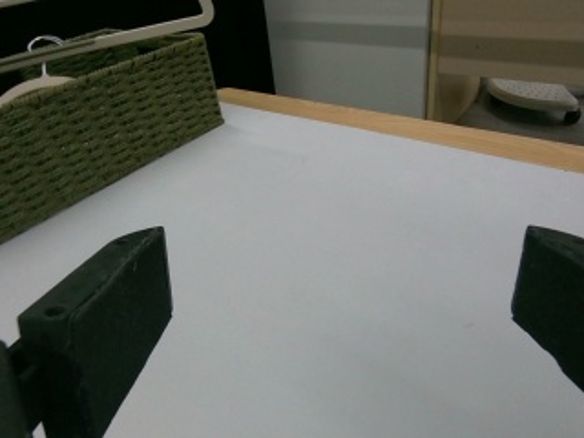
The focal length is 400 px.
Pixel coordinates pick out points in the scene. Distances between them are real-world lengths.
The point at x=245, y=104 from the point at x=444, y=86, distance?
approximately 1146 millimetres
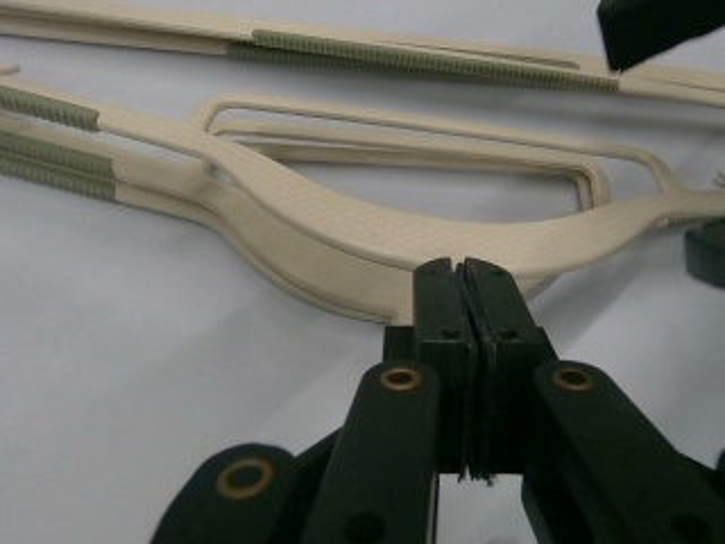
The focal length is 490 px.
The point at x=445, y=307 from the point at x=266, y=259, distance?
approximately 92 millimetres
